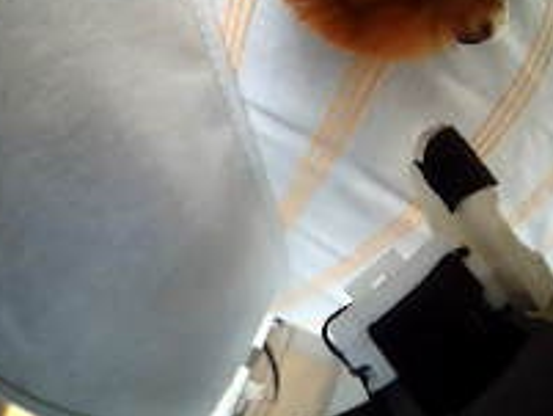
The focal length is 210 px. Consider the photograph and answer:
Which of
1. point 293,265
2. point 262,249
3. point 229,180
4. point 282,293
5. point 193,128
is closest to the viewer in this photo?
point 193,128

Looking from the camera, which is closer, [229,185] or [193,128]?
[193,128]

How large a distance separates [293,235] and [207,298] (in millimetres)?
83

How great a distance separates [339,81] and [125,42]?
3.25 inches

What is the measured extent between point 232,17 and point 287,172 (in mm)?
86

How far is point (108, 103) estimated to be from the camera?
0.044 meters

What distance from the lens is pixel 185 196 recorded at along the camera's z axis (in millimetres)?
78

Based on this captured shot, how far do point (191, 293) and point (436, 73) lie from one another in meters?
0.136

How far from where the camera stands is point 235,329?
0.401ft

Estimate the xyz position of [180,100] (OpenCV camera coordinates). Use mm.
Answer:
(-37, -40, 68)

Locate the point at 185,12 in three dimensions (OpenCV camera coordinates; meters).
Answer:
(-0.038, -0.080, 0.058)

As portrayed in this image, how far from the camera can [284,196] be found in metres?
0.136

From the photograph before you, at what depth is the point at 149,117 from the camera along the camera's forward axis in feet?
0.190

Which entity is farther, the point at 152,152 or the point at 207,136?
the point at 207,136

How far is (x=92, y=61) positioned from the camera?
0.116 ft

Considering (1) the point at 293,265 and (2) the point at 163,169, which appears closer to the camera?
(2) the point at 163,169

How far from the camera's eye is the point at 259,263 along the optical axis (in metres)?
0.141

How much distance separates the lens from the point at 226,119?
3.73 inches

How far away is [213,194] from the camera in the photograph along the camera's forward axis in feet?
0.303

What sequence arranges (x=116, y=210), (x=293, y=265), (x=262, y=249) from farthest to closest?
(x=293, y=265) → (x=262, y=249) → (x=116, y=210)

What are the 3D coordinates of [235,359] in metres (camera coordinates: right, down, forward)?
(-0.026, 0.105, 0.126)

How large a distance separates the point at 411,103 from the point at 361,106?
2.2cm

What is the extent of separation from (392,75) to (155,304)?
0.415ft
